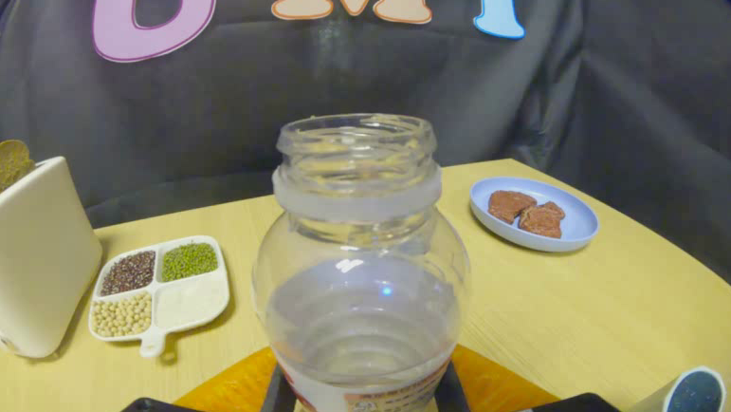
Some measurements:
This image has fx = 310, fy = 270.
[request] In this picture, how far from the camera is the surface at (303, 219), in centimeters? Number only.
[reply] 7
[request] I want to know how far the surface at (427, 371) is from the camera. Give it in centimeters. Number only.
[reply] 8
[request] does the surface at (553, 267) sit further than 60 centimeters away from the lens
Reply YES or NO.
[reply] NO
